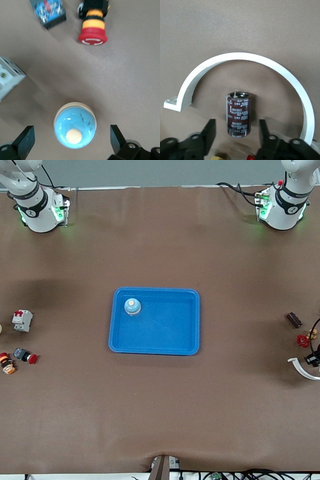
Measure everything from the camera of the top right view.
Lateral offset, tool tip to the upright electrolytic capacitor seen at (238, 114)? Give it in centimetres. Something like 0.4 cm right.
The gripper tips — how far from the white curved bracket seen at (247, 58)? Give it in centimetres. 9.2 cm, roughly.
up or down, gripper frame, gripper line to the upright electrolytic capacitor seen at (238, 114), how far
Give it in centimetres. It's 2.8 cm up.
